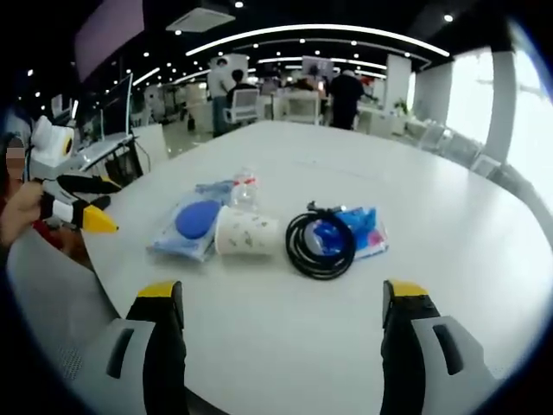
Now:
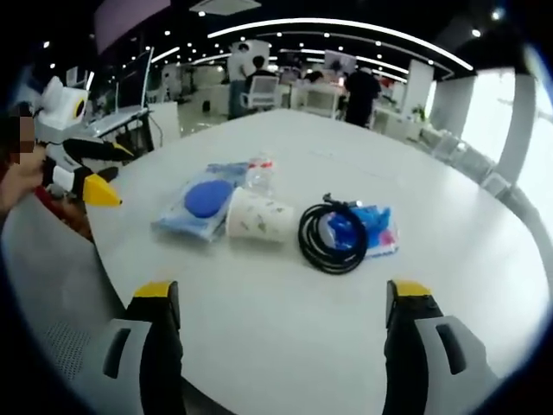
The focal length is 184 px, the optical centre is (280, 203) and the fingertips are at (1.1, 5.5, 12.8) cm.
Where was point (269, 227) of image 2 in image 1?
[256, 242]
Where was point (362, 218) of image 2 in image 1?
[347, 222]
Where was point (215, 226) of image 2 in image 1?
[206, 245]
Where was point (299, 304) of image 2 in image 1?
[292, 312]
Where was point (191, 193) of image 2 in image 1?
[181, 215]
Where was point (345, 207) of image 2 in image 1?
[329, 213]
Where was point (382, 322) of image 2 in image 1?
[378, 322]
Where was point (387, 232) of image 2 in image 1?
[375, 231]
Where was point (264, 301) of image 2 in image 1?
[258, 312]
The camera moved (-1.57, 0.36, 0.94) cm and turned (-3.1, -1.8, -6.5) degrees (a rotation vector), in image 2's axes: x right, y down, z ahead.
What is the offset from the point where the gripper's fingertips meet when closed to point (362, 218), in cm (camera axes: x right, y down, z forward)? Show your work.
Same point in image 1: (347, 222)
Lens distortion: too large to triangulate
Estimated depth ≈ 27.2 cm
Right of the camera ≈ 13.0 cm
Down from the camera ≈ 2.3 cm
Offset = (right, down, depth) - fingertips = (13.0, 2.3, 27.2) - (1.1, 5.5, 12.8) = (11.9, -3.2, 14.4) cm
Between the fingers? no
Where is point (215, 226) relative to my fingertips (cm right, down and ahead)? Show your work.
Same point in image 1: (206, 245)
Lens distortion: small
Without the rotation = (206, 245) rotated by (3.1, 1.8, 6.5) degrees = (210, 226)
Parallax in x = 210 - 215 = -5 px, too small to triangulate
Estimated depth ≈ 24.7 cm
Right of the camera ≈ -9.2 cm
Down from the camera ≈ 3.1 cm
Offset = (right, down, depth) - fingertips = (-9.2, 3.1, 24.7) - (1.1, 5.5, 12.8) = (-10.3, -2.4, 11.9) cm
Between the fingers? no
